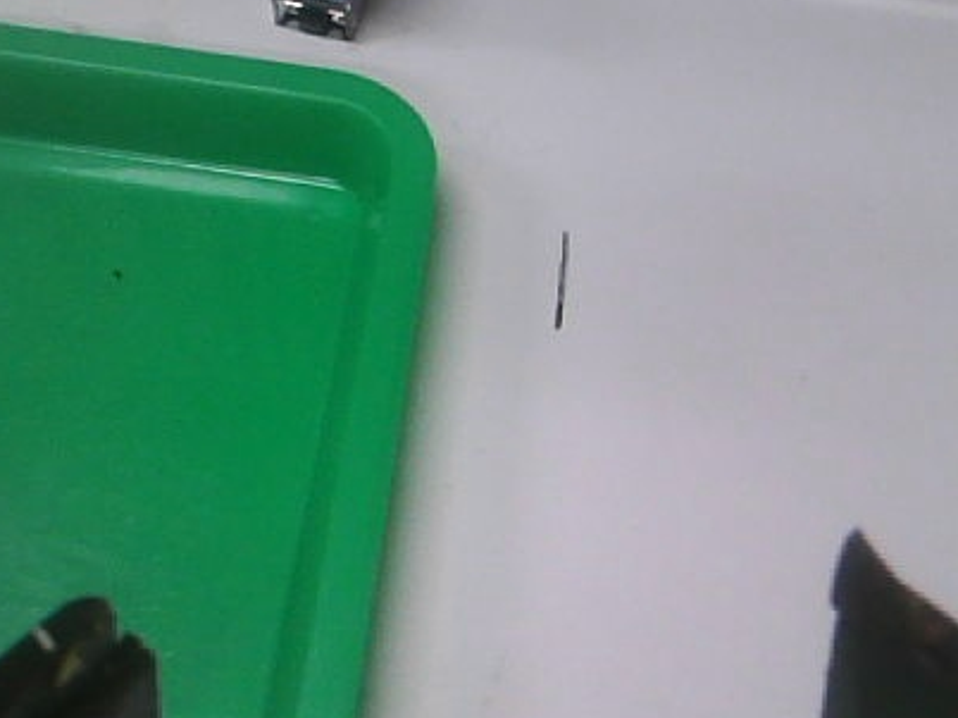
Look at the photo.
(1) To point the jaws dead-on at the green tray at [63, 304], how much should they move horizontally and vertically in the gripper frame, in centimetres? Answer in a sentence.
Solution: Move the gripper 12.6 cm left and 4.1 cm down.
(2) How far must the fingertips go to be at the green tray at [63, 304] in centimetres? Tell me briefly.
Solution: 27.6 cm in a straight line.
